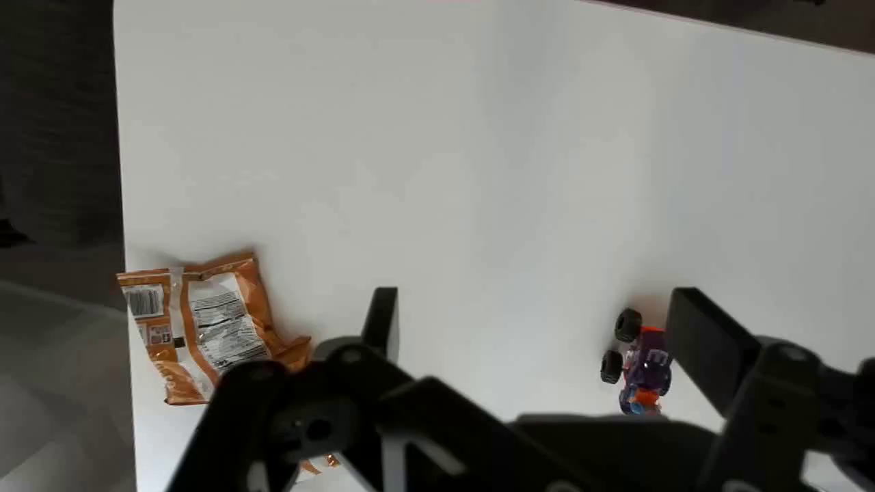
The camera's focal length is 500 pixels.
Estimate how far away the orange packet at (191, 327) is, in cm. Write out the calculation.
Real size ~ 12.2 cm
Edges: (145, 344), (267, 301)
Size in pixels = sqrt((267 - 145)**2 + (344 - 301)**2) = 129 px
Depth = focal length * real size / size in pixels = 500 * 12.2 / 129 = 47.3 cm
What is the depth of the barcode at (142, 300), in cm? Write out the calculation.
Real size ~ 3.5 cm
Edges: (127, 302), (163, 299)
Size in pixels = sqrt((163 - 127)**2 + (302 - 299)**2) = 36 px
Depth = focal length * real size / size in pixels = 500 * 3.5 / 36 = 48.6 cm
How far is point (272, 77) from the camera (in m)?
0.415
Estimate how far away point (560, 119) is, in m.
0.383
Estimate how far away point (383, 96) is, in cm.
40.2
